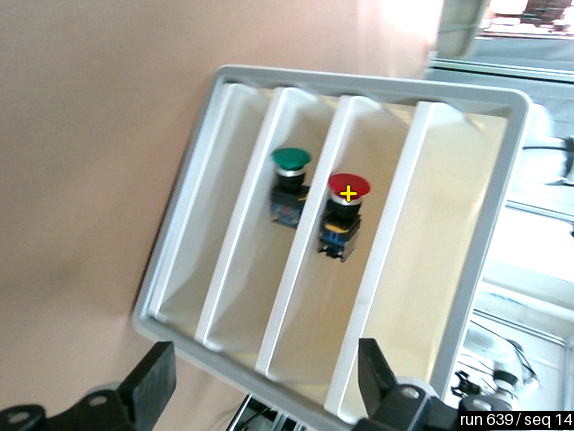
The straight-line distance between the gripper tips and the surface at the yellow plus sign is 0.176 metres.
